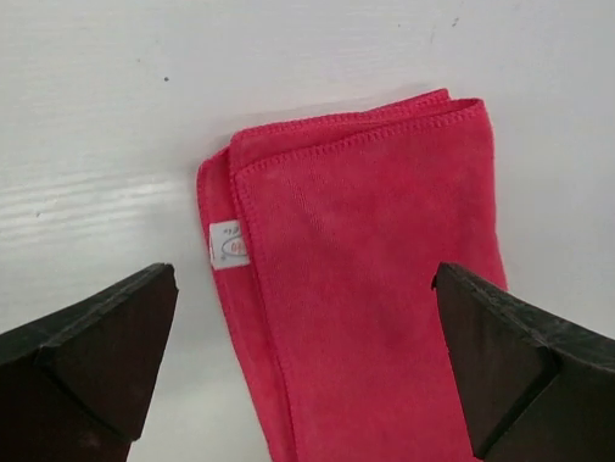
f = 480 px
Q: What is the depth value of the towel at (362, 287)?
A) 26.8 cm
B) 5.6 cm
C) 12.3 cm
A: A
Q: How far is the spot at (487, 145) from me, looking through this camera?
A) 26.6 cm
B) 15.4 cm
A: A
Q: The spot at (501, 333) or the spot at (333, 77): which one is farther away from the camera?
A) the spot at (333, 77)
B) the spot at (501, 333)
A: A
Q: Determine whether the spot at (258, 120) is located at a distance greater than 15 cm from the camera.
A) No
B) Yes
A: B
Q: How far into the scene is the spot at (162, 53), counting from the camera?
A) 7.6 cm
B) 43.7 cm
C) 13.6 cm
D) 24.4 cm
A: D
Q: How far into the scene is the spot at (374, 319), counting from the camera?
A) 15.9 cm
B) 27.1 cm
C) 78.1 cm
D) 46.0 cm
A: B
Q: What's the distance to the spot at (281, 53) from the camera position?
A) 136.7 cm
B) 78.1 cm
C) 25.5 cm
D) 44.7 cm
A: C
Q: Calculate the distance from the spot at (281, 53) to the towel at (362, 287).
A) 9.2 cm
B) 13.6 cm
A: B
